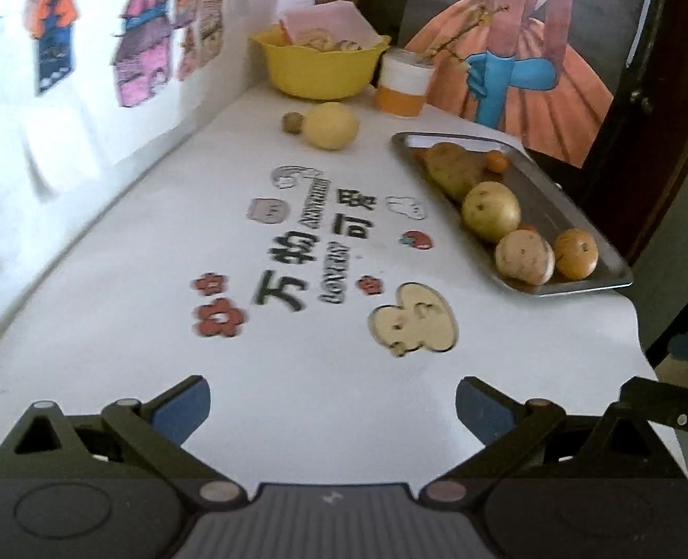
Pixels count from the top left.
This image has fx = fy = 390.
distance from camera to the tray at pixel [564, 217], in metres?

I'd say 0.411 metres.

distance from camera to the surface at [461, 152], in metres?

I'd say 0.372 metres.

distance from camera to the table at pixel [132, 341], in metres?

I'd say 0.194 metres.

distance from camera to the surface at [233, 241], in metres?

I'd say 0.276 metres.

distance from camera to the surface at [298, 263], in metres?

I'd say 0.271 metres.

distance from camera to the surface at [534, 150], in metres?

I'd say 0.913 metres.

